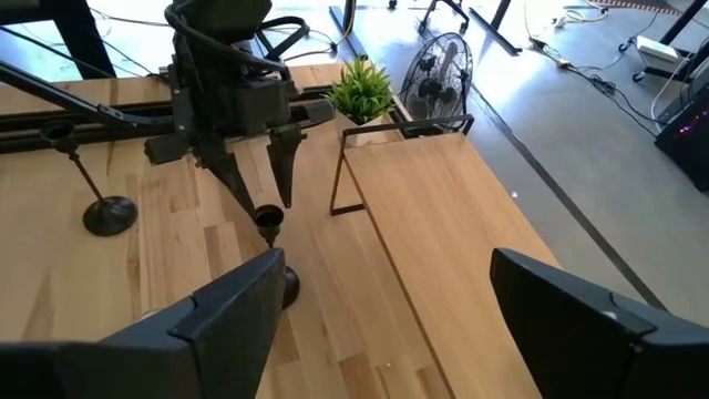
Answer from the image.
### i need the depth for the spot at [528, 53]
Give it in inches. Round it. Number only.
118

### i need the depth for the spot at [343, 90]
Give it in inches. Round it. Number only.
25

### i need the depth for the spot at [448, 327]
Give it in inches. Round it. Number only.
14

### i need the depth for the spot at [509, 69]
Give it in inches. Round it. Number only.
110

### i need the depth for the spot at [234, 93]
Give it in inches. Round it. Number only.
11

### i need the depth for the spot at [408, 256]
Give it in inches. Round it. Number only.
16

